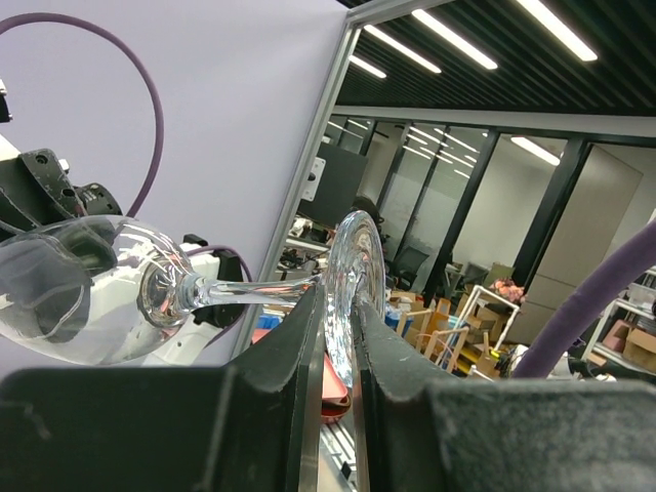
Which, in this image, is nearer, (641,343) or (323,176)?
(323,176)

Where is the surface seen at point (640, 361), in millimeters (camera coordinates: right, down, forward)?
(2445, 913, 3155)

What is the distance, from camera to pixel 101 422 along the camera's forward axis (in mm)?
32

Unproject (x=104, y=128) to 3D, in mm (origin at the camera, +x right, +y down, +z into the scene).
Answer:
(-391, -201, 677)

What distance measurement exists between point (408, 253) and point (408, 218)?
0.538 m

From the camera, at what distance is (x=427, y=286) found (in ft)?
16.079

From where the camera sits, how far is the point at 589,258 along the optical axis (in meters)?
4.378

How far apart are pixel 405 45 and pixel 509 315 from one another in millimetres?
2779

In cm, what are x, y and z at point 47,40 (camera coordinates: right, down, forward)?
(-43.4, -31.4, 60.3)

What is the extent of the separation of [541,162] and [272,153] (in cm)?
448.2

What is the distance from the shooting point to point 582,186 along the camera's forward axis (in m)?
4.240

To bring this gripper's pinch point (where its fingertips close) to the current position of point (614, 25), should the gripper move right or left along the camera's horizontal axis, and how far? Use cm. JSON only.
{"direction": "right", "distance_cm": 181.6}

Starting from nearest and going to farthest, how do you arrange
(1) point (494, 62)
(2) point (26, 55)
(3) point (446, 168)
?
1. (2) point (26, 55)
2. (1) point (494, 62)
3. (3) point (446, 168)

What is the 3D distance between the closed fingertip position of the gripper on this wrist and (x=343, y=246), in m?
0.020

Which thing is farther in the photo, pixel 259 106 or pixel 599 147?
pixel 599 147

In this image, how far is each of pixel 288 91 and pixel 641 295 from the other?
3.731 metres

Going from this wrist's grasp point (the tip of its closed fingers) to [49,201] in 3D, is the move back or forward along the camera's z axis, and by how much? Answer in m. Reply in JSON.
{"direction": "forward", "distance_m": 0.131}

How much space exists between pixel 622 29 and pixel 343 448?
312.3 centimetres

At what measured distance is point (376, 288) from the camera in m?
0.170

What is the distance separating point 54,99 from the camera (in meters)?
0.632

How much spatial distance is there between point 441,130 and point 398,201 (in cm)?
111.5

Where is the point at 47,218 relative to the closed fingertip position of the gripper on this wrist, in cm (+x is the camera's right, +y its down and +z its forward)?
(-20.5, -3.9, 13.4)

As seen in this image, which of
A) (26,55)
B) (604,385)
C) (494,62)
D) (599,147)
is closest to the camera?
(604,385)

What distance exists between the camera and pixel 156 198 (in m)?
0.758

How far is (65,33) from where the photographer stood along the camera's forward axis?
1.999 ft

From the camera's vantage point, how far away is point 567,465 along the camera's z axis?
2.9cm

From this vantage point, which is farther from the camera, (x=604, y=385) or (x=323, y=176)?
(x=323, y=176)
